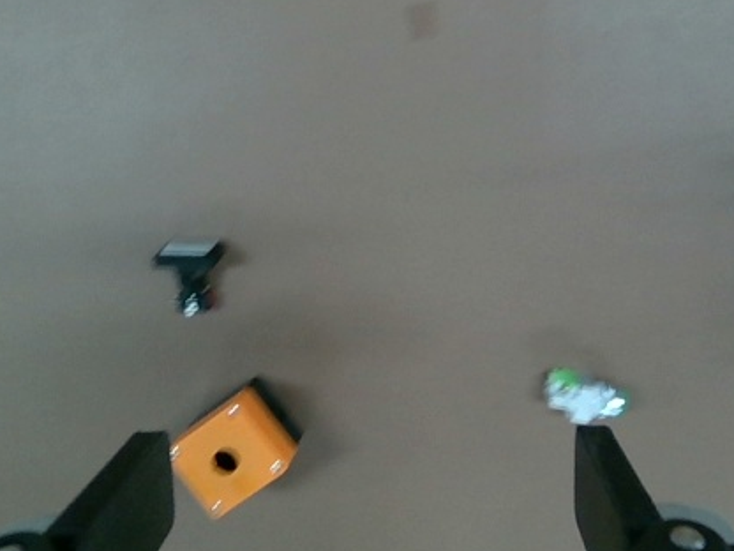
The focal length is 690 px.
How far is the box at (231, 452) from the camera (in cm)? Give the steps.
Real size ≈ 9.4 cm
Edge pixels: (185, 487), (280, 417)
Size in pixels = √((280 − 185)² + (487 − 417)²) = 118 px
Depth = focal length × real size / size in pixels = 690 × 9.4 / 118 = 55.0 cm
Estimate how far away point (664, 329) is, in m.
0.59
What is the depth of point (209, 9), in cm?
57.8
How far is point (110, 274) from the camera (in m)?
0.61
